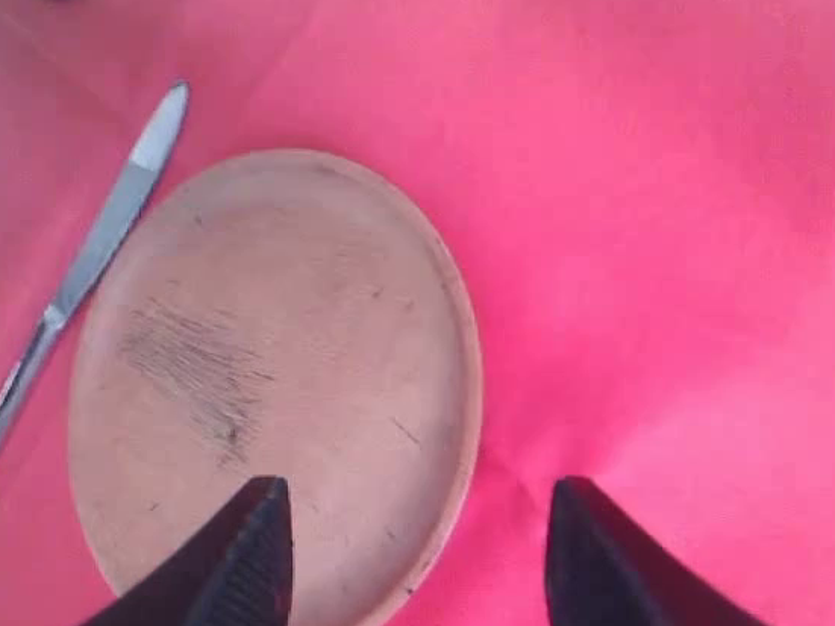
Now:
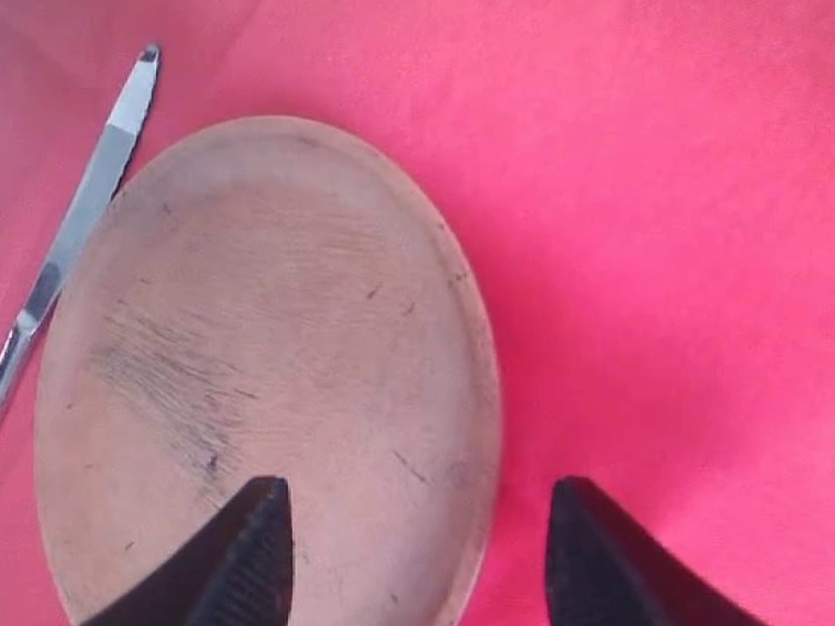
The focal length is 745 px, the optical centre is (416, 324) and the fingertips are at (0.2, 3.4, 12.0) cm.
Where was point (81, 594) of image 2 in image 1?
[110, 547]
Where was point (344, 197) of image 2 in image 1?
[355, 216]
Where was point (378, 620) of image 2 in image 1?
[376, 552]
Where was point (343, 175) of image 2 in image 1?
[355, 198]
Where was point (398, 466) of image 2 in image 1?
[396, 430]
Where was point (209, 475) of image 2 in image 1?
[230, 444]
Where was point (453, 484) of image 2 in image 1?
[442, 443]
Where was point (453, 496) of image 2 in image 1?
[442, 453]
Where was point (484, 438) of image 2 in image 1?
[468, 408]
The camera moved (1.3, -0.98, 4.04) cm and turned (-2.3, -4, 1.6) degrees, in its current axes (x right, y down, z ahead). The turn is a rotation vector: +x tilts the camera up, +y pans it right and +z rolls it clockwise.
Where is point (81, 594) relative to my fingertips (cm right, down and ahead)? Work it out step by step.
Same point in image 1: (110, 547)
Lens distortion: small
With the camera's turn undone = (110, 547) rotated by (2.3, 4, -1.6) degrees = (178, 517)
Disparity in x = 178 − 81 = 97 px
Pixels from centre = 178 − 416 = -238 px
Depth = (focal length × move right − pixels from centre × move ahead) / disparity = (745 × 1.3 − (-238) × 4.04) / 97 = (968.5 − (-961.52)) / 97 = 1930.02 / 97 = 19.9 cm
Right of the camera = (x − centre x) × depth / focal length = (81 − 416) × 19.9 / 745 = -8.9 cm
Down from the camera = (y − centre y) × depth / focal length = (594 − 324) × 19.9 / 745 = 7.2 cm
From the fingertips = (right, down, depth) − fingertips = (-8.9, 7.2, 19.9) − (0.2, 3.4, 12.0) = (-9.1, 3.8, 7.9) cm
Between the fingers? no
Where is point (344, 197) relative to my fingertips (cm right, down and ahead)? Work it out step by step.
Same point in image 1: (355, 216)
Lens distortion: small
With the camera's turn undone = (355, 216) rotated by (2.3, 4, -1.6) degrees = (403, 187)
Disparity in x = 403 − 344 = 59 px
Pixels from centre = 403 − 416 = -13 px
Depth = (focal length × move right − pixels from centre × move ahead) / disparity = (745 × 1.3 − (-13) × 4.04) / 59 = (968.5 − (-52.52)) / 59 = 1021.02 / 59 = 17.3 cm
Right of the camera = (x − centre x) × depth / focal length = (344 − 416) × 17.3 / 745 = -1.7 cm
Down from the camera = (y − centre y) × depth / focal length = (197 − 324) × 17.3 / 745 = -2.9 cm
From the fingertips = (right, down, depth) − fingertips = (-1.7, -2.9, 17.3) − (0.2, 3.4, 12.0) = (-1.9, -6.3, 5.3) cm
Between the fingers? no
